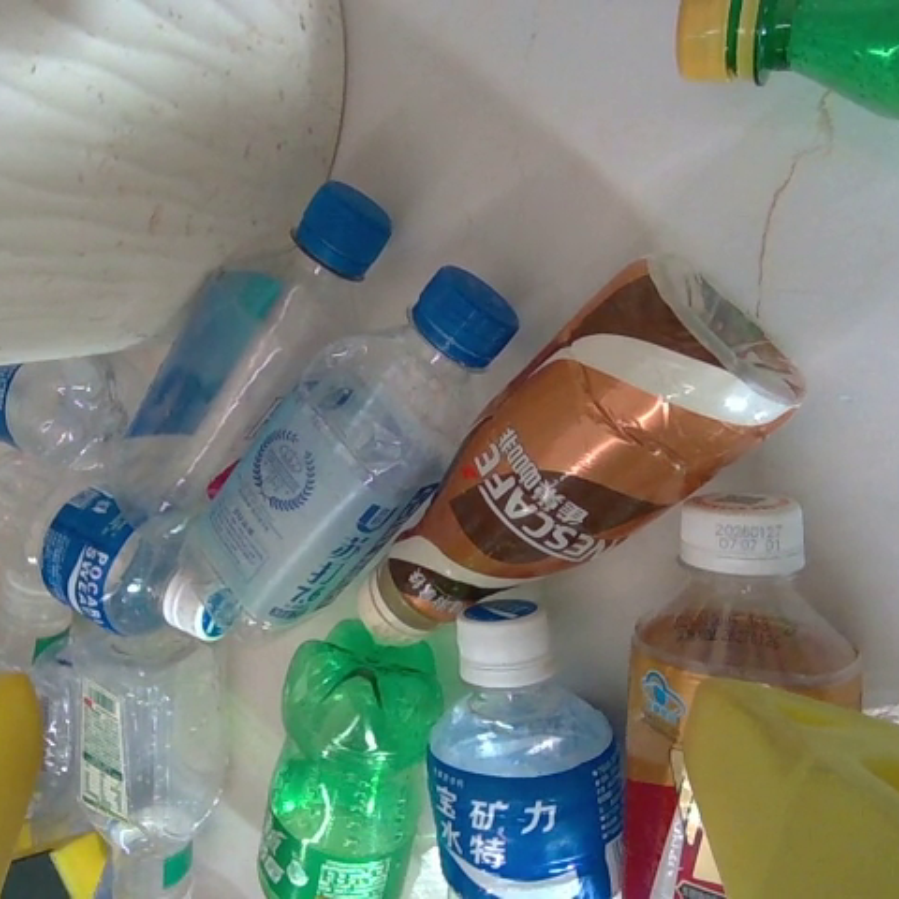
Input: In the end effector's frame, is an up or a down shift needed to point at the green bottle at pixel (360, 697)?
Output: down
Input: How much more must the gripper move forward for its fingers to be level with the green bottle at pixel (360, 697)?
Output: 12.6 centimeters
